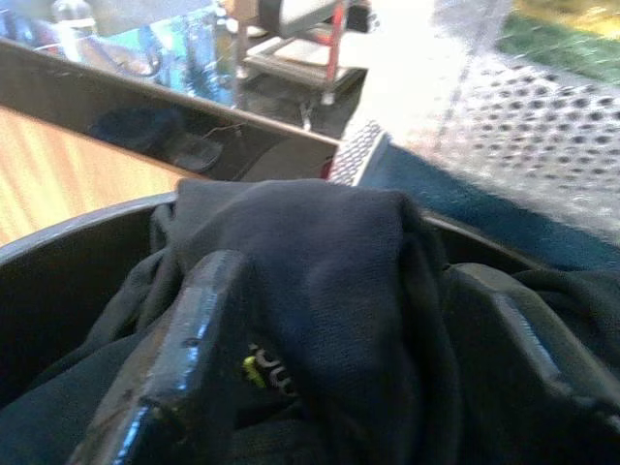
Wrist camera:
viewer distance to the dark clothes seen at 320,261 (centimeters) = 11
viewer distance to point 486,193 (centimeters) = 22
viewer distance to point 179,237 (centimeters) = 16
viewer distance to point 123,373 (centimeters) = 6
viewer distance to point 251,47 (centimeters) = 47
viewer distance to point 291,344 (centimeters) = 10
